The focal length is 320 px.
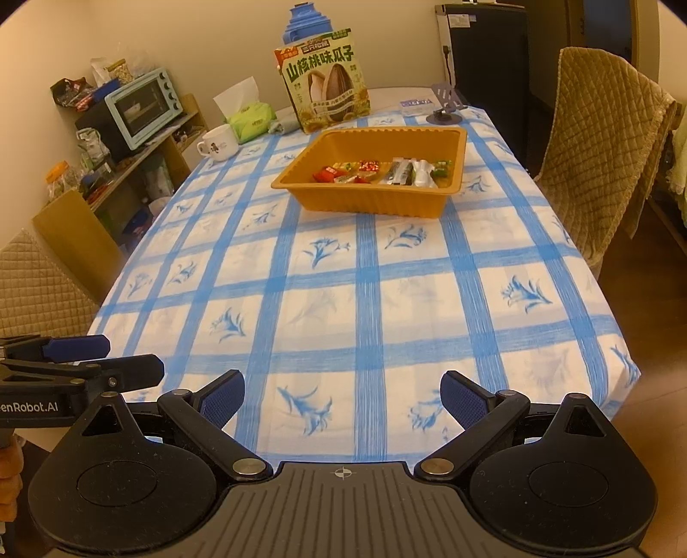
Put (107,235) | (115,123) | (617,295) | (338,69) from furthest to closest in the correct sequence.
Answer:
(617,295)
(115,123)
(107,235)
(338,69)

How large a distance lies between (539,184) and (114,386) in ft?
4.015

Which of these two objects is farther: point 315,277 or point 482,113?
point 482,113

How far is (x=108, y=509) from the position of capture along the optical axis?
3.5 cm

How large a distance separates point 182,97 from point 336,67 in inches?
44.83

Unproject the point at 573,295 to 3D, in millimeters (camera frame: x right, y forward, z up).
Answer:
(264, 299, 2)

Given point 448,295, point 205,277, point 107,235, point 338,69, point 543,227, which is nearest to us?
point 448,295

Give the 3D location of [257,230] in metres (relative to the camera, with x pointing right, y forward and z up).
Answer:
(-0.140, 0.508, 0.109)

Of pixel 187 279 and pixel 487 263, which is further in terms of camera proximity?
pixel 187 279

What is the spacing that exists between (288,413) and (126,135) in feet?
4.462

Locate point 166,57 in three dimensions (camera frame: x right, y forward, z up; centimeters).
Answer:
(-87.6, 107.9, 119.0)

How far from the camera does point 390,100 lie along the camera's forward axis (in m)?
0.810

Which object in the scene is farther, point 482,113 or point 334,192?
point 482,113

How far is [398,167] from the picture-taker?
0.491 metres

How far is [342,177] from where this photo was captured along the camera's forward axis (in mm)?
493

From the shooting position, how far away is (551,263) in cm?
33.4

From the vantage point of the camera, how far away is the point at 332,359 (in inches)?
12.86

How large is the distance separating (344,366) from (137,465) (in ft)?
0.901

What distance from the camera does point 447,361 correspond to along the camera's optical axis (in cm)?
29.5

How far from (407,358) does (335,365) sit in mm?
73

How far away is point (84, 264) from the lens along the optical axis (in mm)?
983

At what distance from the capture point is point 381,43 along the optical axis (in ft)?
3.475

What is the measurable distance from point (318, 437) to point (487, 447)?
0.240 meters
